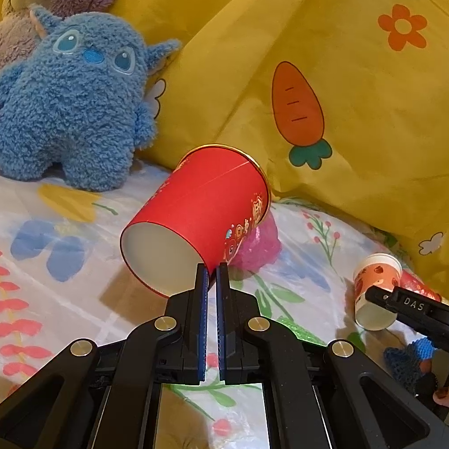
If y coordinates were measured upward from the bottom edge of the photo, which of the red paper cup or the blue plush would have the larger y?
the blue plush

If this photo were printed on thin paper and viewed from the printed side, on which side would the blue plush be: left or right?
left

The gripper is over the red paper cup and must go to the blue plush. Which way across the image should it move, right or left?
left

Moving straight at a fixed speed, which of the red paper cup or the blue plush would take the camera fewer seconds to touch?
the red paper cup

Moving sideways, through which edge could the yellow carrot-print cloth at pixel (x=370, y=57) leave the frame after the shorter trip: right or left?
right

